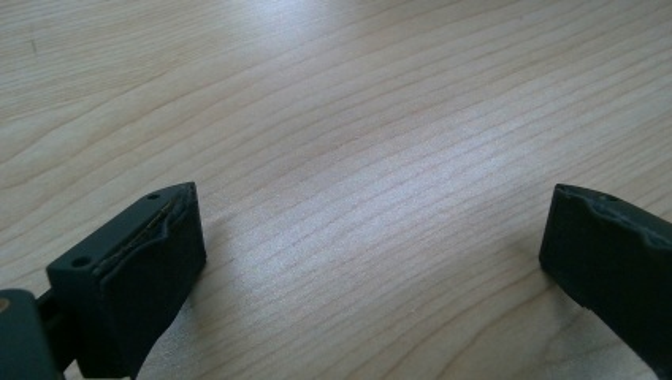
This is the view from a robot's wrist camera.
distant one of the spot at (492,46), the spot at (482,219) - the spot at (492,46)
the spot at (87,189) z distance from camera - 10.5 centimetres
3D distance between the spot at (87,189) and the spot at (330,87) - 8.4 centimetres
the spot at (162,79) vs the spot at (57,209) nearer camera - the spot at (57,209)
distance from camera to the spot at (330,87) - 12.1 centimetres
